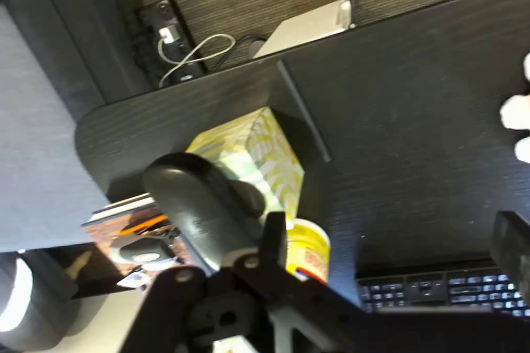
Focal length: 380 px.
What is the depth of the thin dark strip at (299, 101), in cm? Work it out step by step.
Physical span ≈ 15.1 cm
Endpoints: (279, 60), (329, 161)
Span in pixels = √((329 − 279)² + (161 − 60)²) = 113 px
Distance from the camera = focal length × physical span ÷ span in pixels = 380 × 15.1 ÷ 113 = 50.8 cm
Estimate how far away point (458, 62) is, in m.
0.459
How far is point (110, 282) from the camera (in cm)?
171.2
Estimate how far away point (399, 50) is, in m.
0.457
